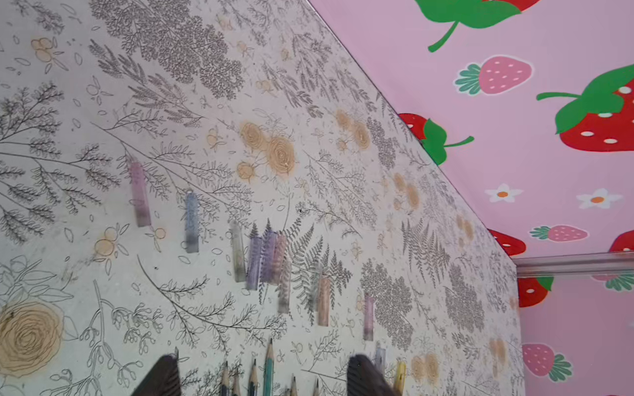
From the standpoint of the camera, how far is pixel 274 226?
0.338 m

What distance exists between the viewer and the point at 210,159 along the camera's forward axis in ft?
0.970

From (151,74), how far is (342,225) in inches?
10.58

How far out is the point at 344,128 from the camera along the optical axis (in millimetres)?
469

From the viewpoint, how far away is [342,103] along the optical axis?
1.573 feet

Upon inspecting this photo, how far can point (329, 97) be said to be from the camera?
45.9 centimetres

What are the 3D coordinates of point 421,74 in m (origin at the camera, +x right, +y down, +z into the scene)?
(0.166, -0.191, 0.566)

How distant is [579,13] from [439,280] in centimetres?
38.5

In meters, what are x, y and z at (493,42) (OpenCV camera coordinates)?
(0.247, -0.211, 0.508)

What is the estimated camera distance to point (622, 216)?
0.730 m

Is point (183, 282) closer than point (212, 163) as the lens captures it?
Yes

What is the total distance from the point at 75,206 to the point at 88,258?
35mm

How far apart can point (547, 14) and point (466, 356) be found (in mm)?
480

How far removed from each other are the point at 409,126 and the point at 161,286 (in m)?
0.543

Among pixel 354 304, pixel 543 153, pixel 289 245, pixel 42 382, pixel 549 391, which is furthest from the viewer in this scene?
pixel 549 391

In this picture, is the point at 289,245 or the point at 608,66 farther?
the point at 608,66

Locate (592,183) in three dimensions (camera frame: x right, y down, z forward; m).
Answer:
(0.488, -0.027, 0.682)

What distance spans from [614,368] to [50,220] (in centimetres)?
95.4

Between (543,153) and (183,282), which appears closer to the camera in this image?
(183,282)

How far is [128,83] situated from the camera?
249 millimetres

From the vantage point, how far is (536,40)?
0.498m

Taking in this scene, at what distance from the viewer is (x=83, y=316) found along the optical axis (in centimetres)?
19.9

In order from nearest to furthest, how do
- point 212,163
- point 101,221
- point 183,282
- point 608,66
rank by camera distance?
1. point 101,221
2. point 183,282
3. point 212,163
4. point 608,66
